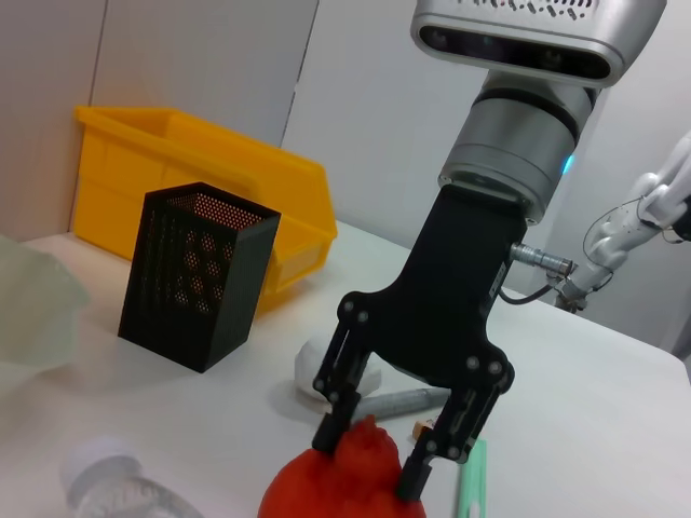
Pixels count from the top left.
Distance, point (x=415, y=387) to the tall square black pen holder at (x=198, y=275)? Roughly is fine. Say it as you would aloud. Twenty-one centimetres
does point (x=415, y=387) sit further than 80 centimetres away from the lens No
The tall square black pen holder at (x=198, y=275) is how far from the camera? Roughly is fine. Say it as you would aloud. Forty-five centimetres
In terms of distance from the camera, does the big yellow bin at (x=119, y=173) exceed point (x=301, y=76)? No
